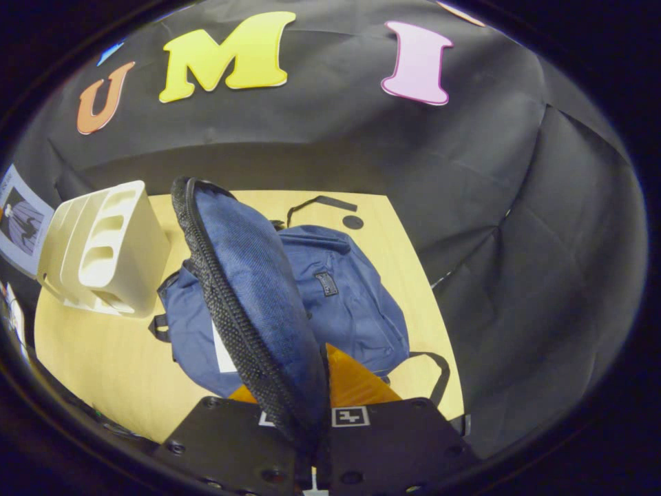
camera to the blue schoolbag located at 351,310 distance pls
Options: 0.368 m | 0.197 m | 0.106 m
0.368 m
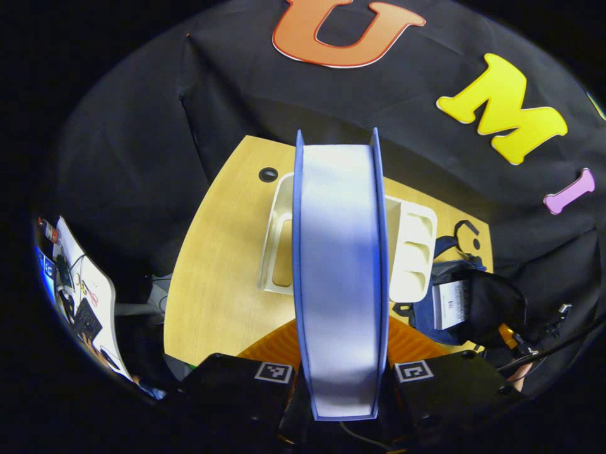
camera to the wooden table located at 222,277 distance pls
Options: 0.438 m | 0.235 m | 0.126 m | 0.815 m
0.438 m
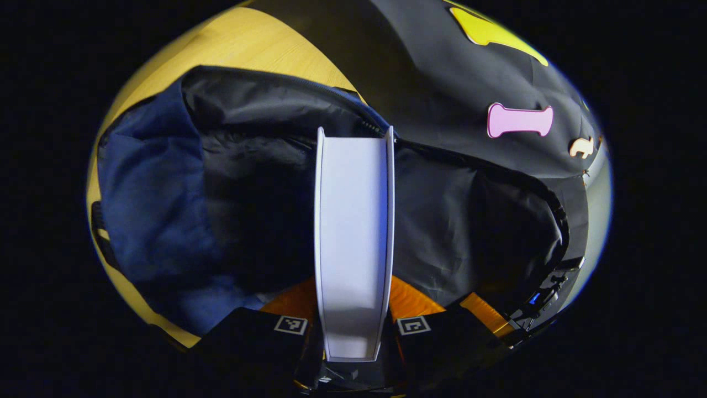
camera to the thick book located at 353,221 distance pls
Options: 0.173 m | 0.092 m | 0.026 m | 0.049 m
0.092 m
